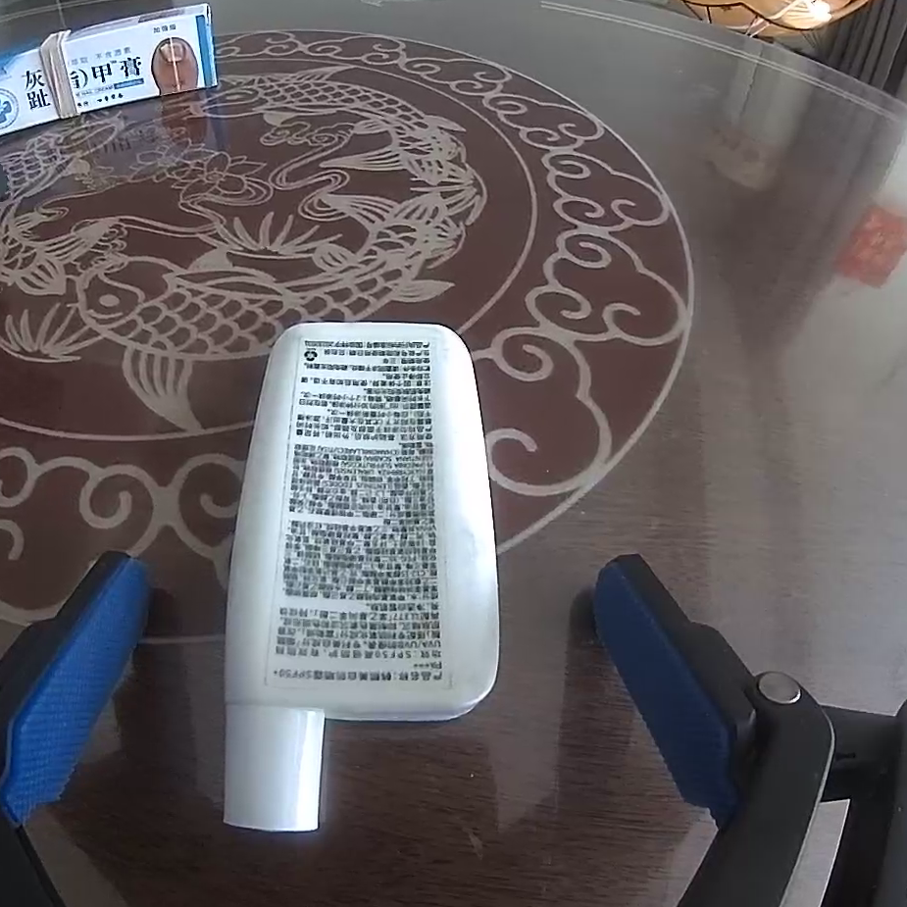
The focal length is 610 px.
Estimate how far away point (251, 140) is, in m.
0.23
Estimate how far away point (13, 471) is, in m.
0.14
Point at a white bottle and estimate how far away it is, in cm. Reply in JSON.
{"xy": [364, 559], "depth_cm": 10.5}
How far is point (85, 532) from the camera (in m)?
0.13
